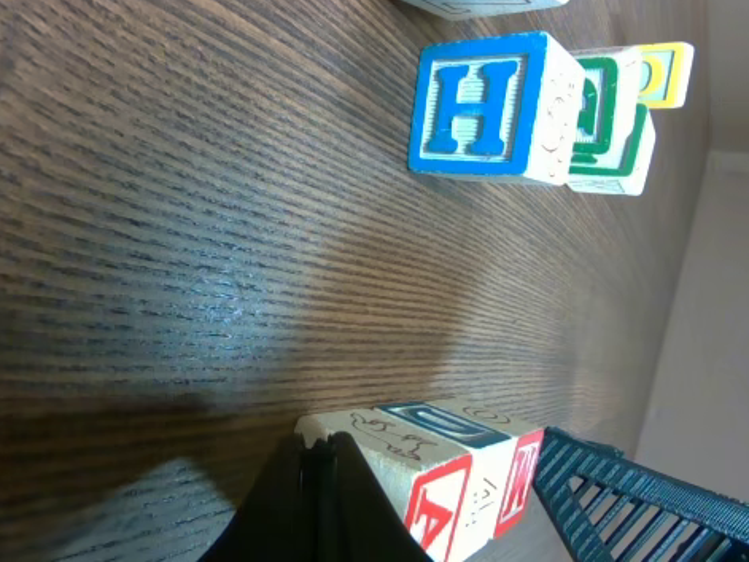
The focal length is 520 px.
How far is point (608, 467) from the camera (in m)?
0.161
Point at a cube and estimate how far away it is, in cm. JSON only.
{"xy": [500, 85], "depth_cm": 11.1}
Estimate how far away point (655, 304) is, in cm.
56.5
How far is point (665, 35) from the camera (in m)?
0.338
